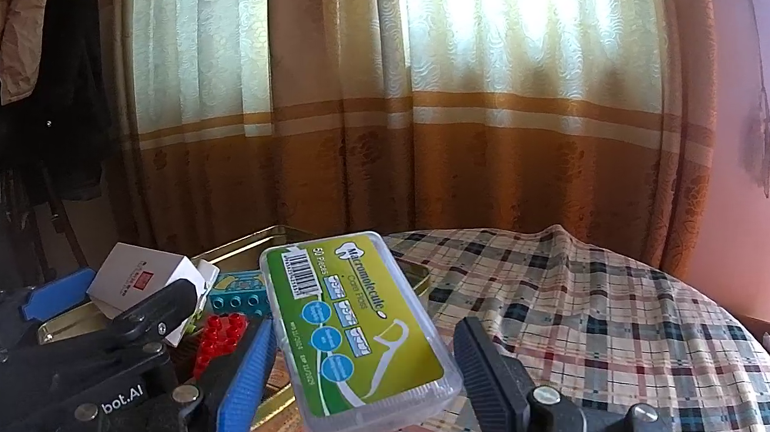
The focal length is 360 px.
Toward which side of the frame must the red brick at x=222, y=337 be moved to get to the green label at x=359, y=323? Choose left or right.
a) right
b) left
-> a)
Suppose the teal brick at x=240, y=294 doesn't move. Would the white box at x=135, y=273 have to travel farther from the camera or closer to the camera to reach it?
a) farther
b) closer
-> a)
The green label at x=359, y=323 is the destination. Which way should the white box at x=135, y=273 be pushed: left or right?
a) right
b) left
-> a)
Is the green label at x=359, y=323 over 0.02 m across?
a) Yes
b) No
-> a)
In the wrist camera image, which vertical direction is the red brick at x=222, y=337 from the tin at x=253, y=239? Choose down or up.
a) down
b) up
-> a)
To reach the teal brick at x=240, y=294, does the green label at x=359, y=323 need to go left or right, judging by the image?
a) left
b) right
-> a)
